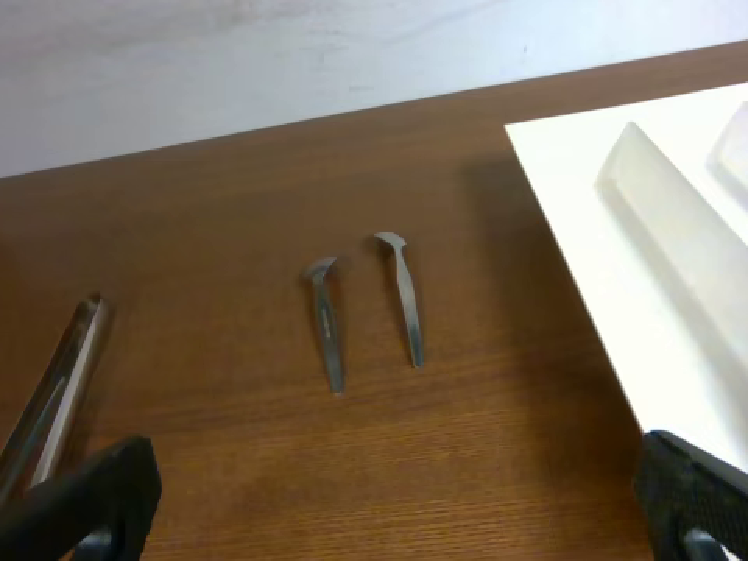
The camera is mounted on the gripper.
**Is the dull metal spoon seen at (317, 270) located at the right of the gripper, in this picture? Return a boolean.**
False

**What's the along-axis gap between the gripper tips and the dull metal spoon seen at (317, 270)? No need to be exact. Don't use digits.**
Twenty-seven centimetres

